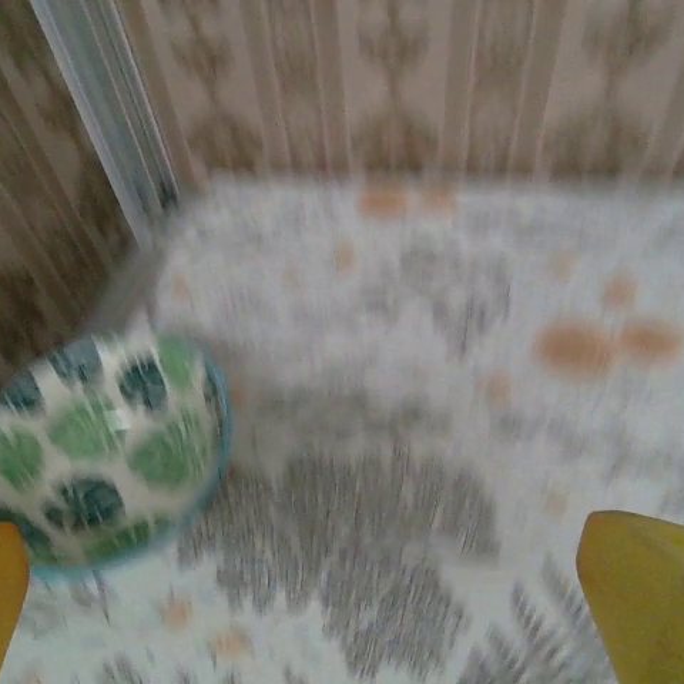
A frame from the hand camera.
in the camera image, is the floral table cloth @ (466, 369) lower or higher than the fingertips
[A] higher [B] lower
A

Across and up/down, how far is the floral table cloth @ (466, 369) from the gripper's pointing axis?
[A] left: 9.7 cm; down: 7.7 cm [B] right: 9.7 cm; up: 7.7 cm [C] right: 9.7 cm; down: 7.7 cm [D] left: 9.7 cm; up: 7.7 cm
C

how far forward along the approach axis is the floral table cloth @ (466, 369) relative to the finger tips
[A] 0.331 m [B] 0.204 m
B

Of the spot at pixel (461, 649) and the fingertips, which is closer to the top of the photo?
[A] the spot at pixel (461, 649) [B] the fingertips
B

